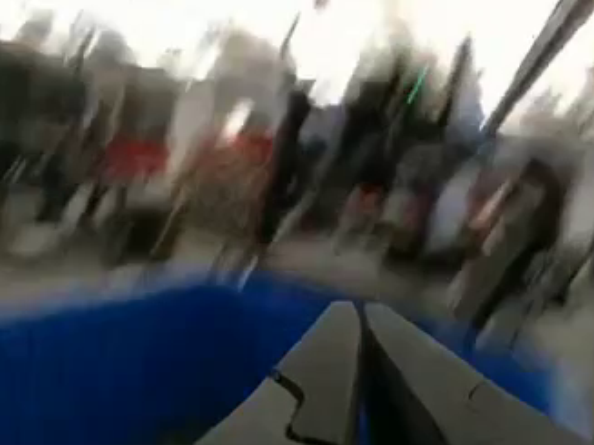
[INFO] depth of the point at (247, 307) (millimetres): 738
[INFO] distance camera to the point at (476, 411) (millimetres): 65
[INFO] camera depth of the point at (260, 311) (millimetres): 734
